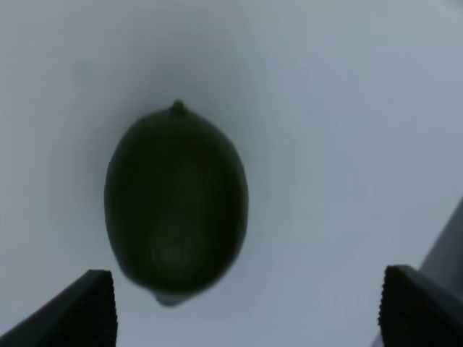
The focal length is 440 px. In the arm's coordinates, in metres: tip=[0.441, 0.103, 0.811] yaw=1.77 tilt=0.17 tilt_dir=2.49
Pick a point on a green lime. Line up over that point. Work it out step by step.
Green lime: at (175, 206)
Where the gripper would land: (230, 227)
Error right in the image ≈ -0.019 m
Error up in the image ≈ 0.010 m
Image right, in the arm's axes = (cos(yaw), sin(yaw)) = (cos(1.77), sin(1.77)) = (-0.198, 0.980)
Image up, in the arm's axes = (-sin(yaw), cos(yaw)) = (-0.980, -0.198)
Move = error right * image right + error up * image up = -0.019 * (-0.198, 0.980) + 0.010 * (-0.980, -0.198) = (-0.006, -0.021) m
New position = tip + move = (0.441, 0.103) + (-0.006, -0.021) = (0.435, 0.082) m
Length of the move = sqrt((-0.006)^2 + (-0.021)^2) = 0.022 m
Lined up before the move (within 0.02 m)? 0.022 >= 0.02, so no
